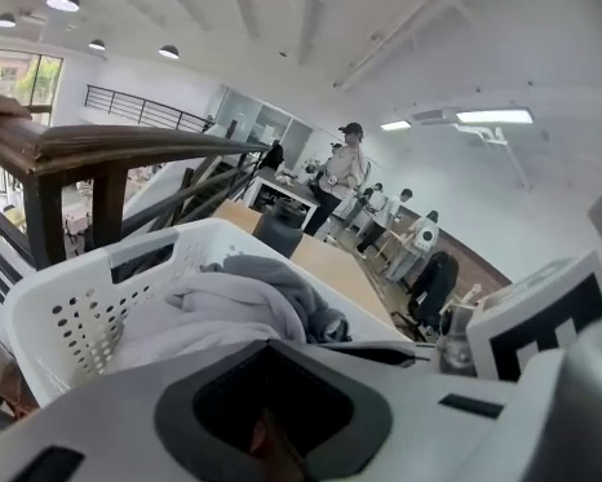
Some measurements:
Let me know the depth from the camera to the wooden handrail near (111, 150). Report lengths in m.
0.21
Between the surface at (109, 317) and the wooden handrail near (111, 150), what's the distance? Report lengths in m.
0.27
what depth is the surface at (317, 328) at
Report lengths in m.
0.21
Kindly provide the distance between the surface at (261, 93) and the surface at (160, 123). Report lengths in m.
3.09
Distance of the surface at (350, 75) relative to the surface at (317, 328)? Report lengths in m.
5.37
